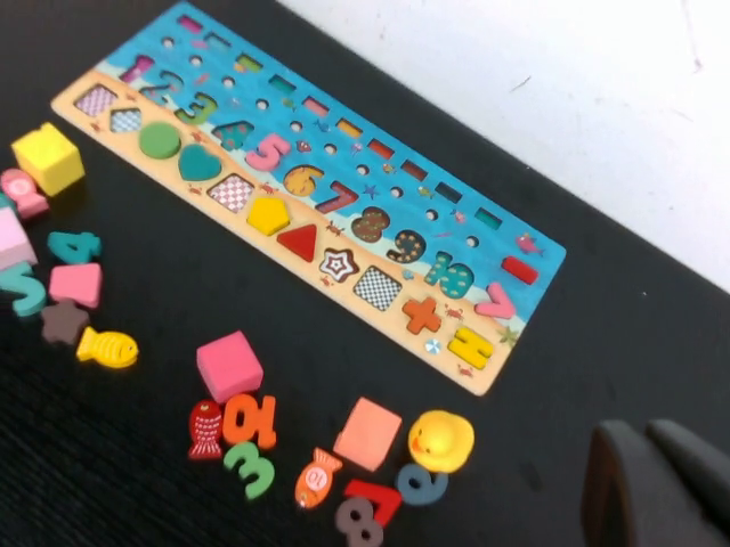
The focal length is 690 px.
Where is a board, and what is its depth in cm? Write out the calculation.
Pixel: (516, 258)
Edge pixels: (114, 51), (524, 324)
Size in pixels = sqrt((524 - 114)^2 + (324 - 51)^2) = 493 px
Real size ≈ 46.2 cm
Depth = focal length * real size / size in pixels = 690 * 46.2 / 493 = 64.7 cm
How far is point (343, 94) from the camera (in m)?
0.709
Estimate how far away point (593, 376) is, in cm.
62.5
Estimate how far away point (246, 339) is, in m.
0.559
